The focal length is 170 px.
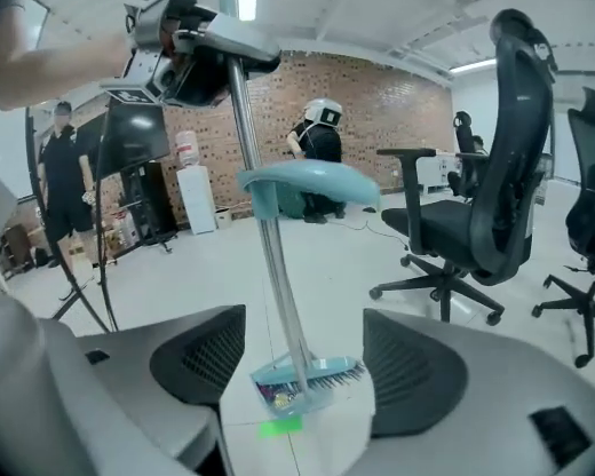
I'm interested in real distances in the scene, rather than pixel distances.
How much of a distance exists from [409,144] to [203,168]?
354.2 centimetres

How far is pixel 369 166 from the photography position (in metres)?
2.69

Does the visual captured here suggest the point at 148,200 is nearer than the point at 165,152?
No

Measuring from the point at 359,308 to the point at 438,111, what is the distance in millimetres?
4485

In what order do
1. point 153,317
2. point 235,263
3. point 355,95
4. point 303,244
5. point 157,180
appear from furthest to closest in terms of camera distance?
point 355,95
point 157,180
point 303,244
point 235,263
point 153,317

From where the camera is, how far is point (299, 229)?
1.88 meters

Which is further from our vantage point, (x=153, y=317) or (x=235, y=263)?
(x=235, y=263)

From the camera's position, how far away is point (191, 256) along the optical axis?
1528 mm

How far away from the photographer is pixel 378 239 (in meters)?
1.44

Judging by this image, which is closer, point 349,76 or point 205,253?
point 205,253

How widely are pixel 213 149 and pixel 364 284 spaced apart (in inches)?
94.06

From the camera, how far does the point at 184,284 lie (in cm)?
113.5

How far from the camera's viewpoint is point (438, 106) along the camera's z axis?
98.75 inches

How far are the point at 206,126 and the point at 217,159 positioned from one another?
488 mm

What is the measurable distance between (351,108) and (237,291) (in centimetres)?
292.8

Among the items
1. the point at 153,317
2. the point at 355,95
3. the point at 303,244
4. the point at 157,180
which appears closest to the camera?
the point at 153,317

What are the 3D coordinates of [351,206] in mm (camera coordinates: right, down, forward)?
(812, -466, 2486)

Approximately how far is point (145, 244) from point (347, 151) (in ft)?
10.58

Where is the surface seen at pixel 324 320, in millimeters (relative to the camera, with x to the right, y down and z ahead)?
(126, 397, 783)

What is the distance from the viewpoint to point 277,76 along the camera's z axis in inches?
72.01

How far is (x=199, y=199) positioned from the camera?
193.2 cm

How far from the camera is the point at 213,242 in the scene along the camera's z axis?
1.82m

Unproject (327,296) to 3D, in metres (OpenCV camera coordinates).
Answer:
(0.166, 0.327, 0.928)
